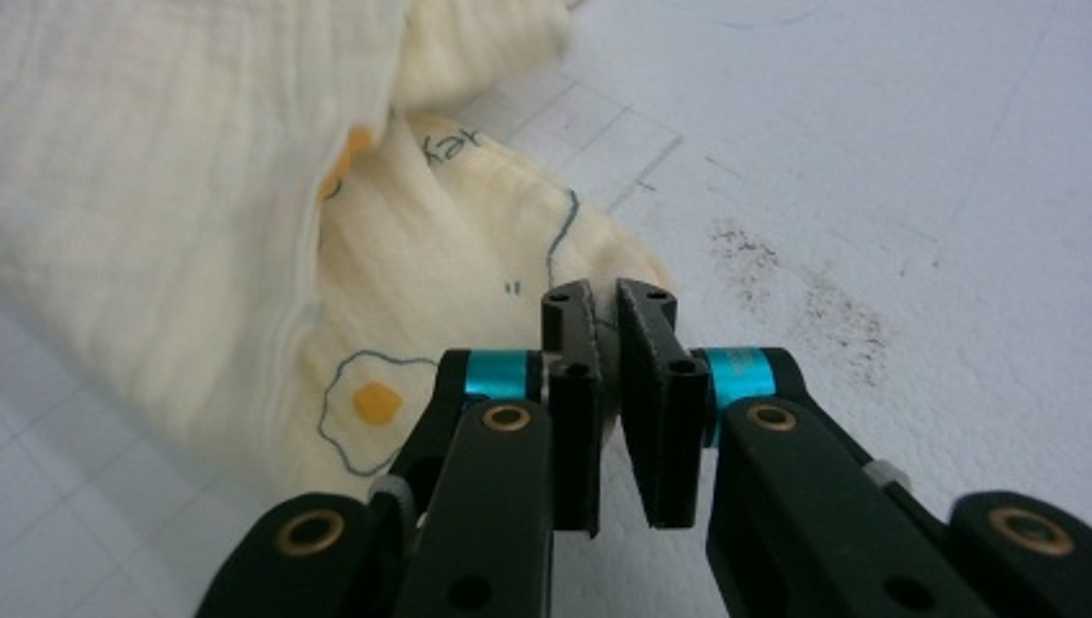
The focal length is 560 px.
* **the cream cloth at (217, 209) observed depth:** 13.7 cm
